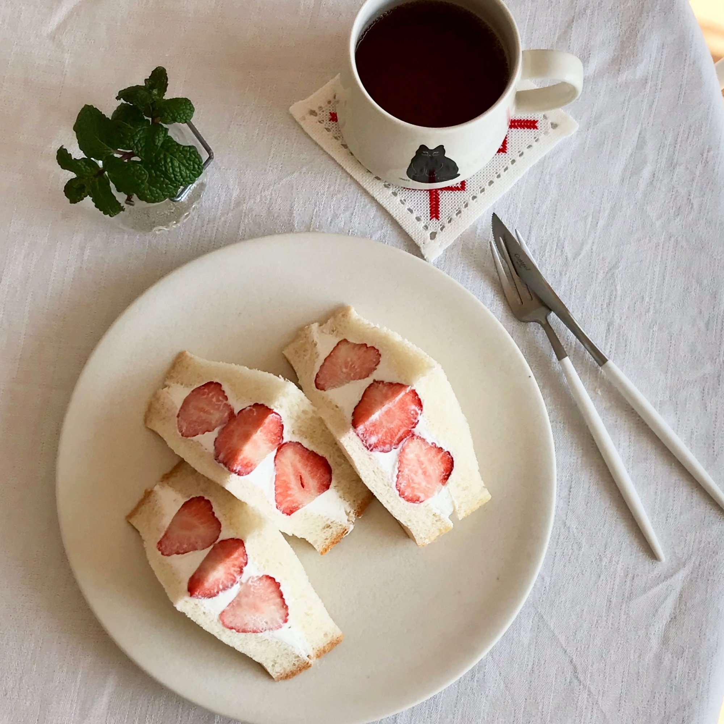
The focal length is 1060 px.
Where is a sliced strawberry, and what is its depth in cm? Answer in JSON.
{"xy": [299, 476], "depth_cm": 50.9}
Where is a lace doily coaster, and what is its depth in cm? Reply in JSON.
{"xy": [445, 202], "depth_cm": 55.0}
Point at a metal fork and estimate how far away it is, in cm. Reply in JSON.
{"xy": [581, 396], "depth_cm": 54.1}
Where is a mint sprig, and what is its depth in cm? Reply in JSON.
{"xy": [131, 148], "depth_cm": 48.7}
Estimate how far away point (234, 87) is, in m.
0.554
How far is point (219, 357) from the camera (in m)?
0.527
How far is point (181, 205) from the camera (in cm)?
54.3
